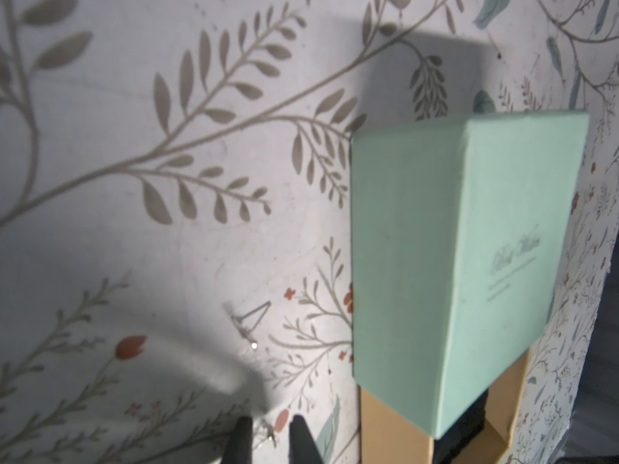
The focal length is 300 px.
**Question:** What's the distance between the gripper's fingertips and the mint-green cardboard box at (464, 184)?
**Answer:** It's 8.7 cm.

